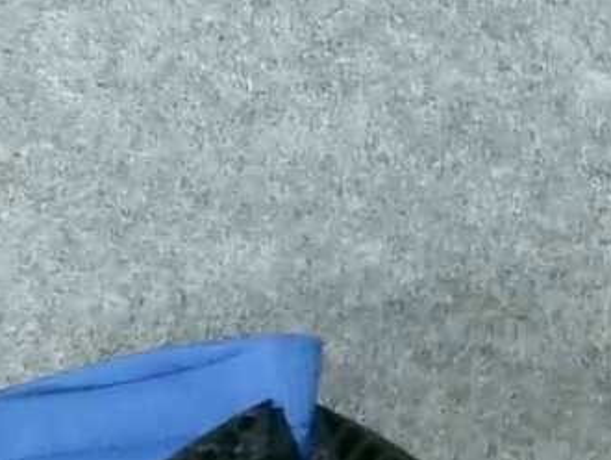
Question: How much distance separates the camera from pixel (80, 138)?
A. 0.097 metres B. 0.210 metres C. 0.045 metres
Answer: B.

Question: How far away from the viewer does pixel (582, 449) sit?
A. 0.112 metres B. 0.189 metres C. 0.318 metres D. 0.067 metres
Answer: B.

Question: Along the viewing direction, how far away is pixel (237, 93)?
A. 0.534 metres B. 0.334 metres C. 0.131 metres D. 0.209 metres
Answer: D.

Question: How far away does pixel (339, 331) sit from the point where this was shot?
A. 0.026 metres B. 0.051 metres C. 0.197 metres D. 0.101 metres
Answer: C.

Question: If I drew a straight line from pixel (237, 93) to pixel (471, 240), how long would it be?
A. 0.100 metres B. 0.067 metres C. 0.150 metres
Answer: B.

